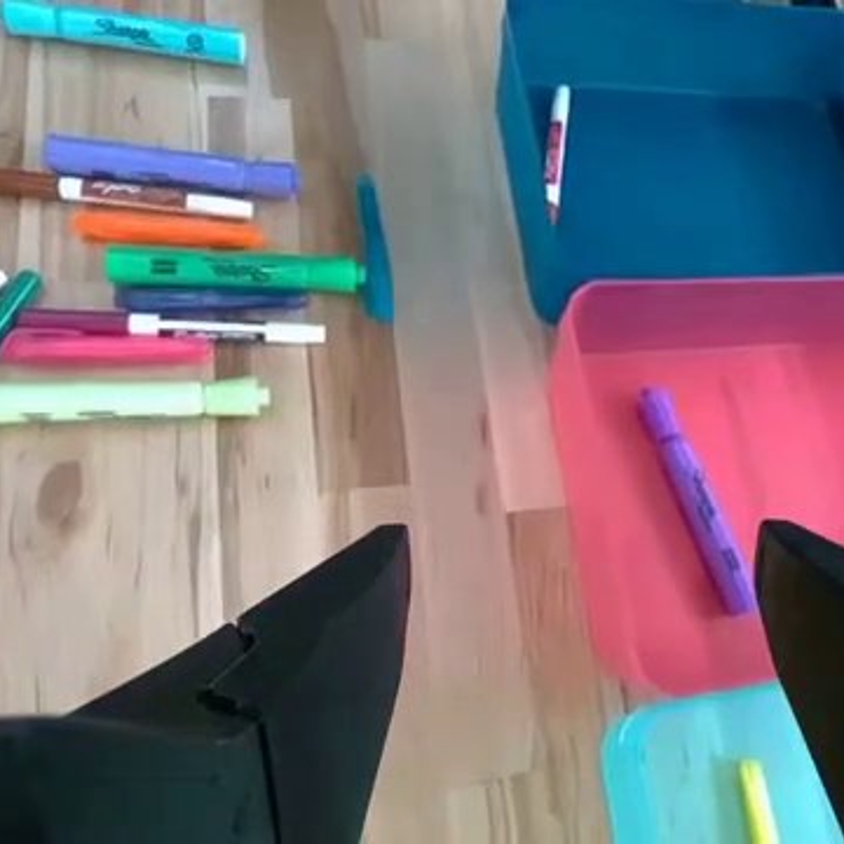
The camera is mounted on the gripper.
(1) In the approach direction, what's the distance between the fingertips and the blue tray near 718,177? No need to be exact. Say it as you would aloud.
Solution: Forty-one centimetres
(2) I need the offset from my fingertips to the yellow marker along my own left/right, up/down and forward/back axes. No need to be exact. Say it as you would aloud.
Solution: Ten centimetres to the right; twenty-three centimetres down; seventeen centimetres forward
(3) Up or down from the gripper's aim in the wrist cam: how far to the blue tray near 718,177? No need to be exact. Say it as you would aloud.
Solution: Three centimetres up
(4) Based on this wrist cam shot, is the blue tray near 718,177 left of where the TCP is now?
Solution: No
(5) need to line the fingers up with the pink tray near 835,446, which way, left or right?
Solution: Right
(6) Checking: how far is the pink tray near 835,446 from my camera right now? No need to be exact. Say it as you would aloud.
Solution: Forty-three centimetres
